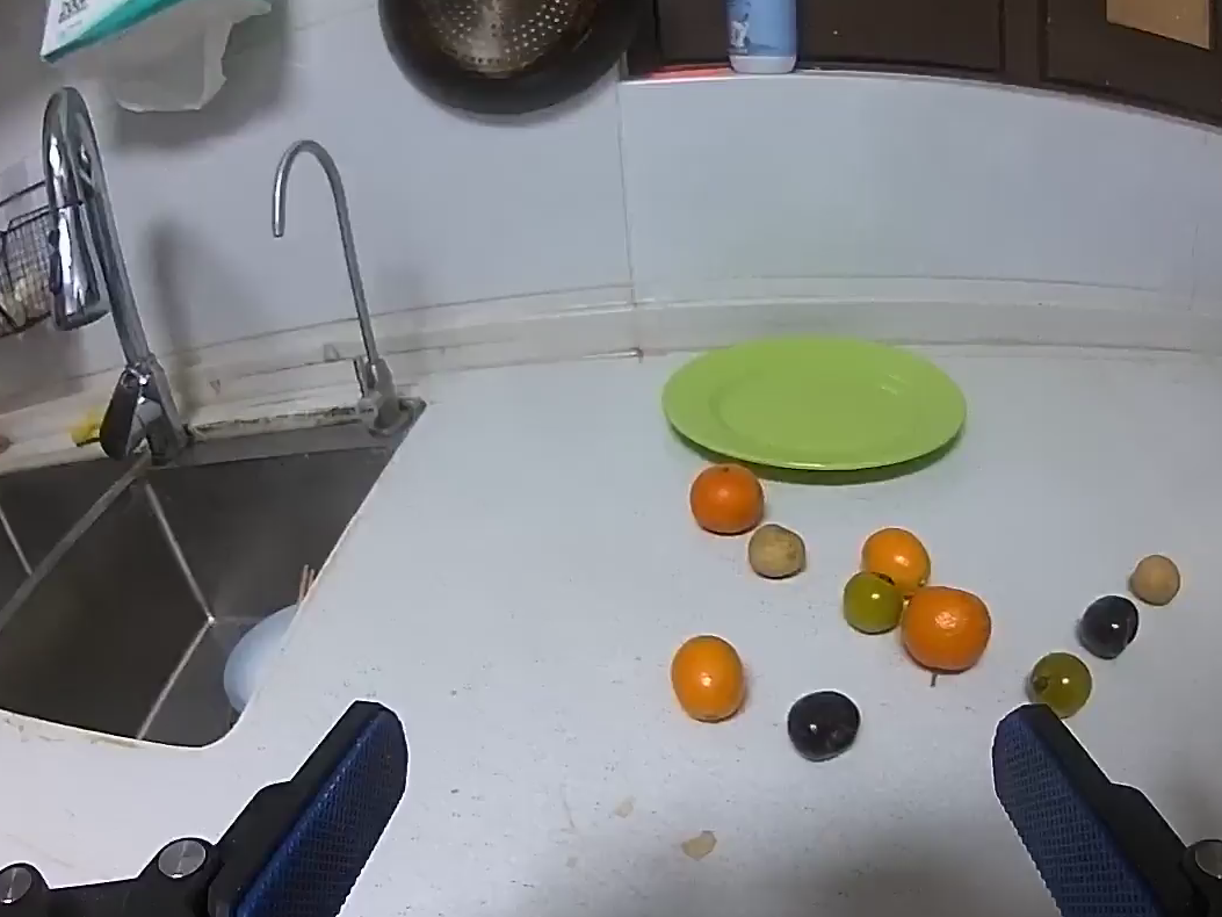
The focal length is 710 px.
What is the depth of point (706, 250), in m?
0.602
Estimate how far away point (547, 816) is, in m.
0.251
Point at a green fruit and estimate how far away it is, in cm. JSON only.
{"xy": [872, 600], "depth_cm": 31.7}
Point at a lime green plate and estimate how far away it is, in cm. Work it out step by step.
Location: (781, 402)
Opposite edges: (663, 404), (964, 404)
Span in the image = 964 - 663 = 301 px
Actual span ≈ 21.8 cm
Distance = focal length * actual span / span in the image = 710 * 21.8 / 301 = 51.4 cm
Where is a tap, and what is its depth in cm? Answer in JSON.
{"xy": [382, 412], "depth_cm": 56.9}
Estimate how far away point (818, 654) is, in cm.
31.9
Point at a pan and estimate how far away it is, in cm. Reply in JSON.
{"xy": [511, 24], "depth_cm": 44.8}
